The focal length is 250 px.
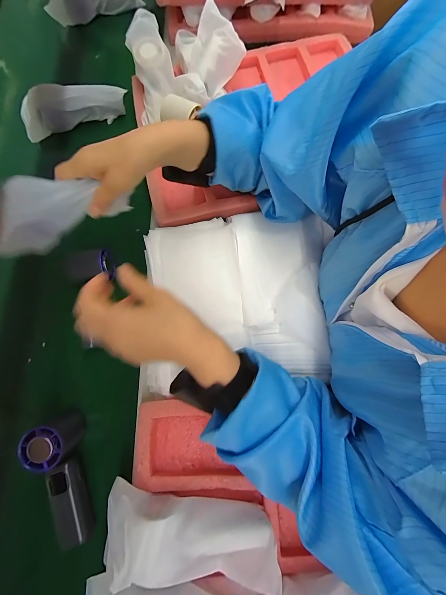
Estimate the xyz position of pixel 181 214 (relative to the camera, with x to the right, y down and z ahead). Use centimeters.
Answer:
(-6.8, -13.5, 40.5)

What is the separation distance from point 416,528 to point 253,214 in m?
0.371

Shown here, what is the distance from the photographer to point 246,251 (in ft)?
1.214

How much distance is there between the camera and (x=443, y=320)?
18.2 cm

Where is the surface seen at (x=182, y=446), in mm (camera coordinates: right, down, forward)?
(-54, 197, 331)

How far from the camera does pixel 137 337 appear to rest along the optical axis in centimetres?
22.8

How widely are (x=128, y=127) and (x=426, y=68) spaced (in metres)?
0.517

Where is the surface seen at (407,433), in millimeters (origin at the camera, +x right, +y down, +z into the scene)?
(127, 94, 172)

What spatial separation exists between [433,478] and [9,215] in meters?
0.425

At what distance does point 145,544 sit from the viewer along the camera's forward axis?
247 mm

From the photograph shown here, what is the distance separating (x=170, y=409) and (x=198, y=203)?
31.7 centimetres

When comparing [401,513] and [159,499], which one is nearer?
[401,513]

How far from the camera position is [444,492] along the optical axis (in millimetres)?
146

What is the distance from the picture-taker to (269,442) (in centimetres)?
24.1

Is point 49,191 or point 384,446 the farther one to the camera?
point 49,191

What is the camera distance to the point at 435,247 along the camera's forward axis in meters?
0.178

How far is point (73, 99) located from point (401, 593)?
29.18 inches

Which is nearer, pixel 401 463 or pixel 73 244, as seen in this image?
pixel 401 463

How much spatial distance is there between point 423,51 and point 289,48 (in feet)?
1.523

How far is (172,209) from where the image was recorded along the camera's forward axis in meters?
0.410

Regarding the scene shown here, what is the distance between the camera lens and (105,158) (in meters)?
0.275

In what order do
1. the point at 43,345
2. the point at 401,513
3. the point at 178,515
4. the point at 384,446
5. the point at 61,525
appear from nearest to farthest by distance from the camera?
the point at 401,513 → the point at 384,446 → the point at 178,515 → the point at 61,525 → the point at 43,345

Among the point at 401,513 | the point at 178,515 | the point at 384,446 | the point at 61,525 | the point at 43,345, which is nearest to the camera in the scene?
the point at 401,513
